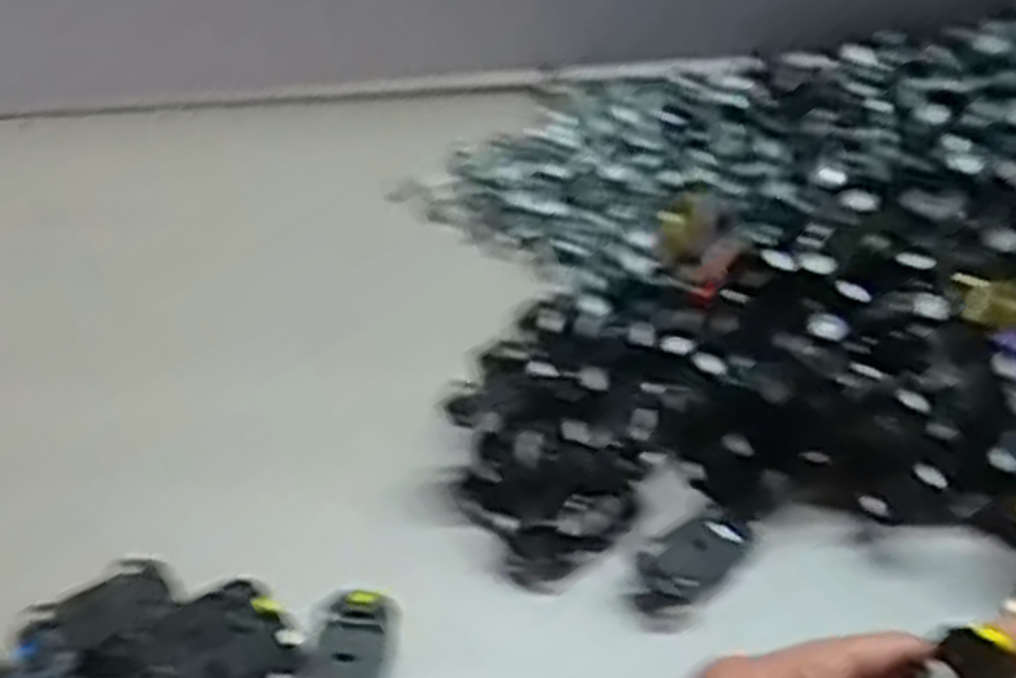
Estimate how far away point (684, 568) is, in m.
0.51
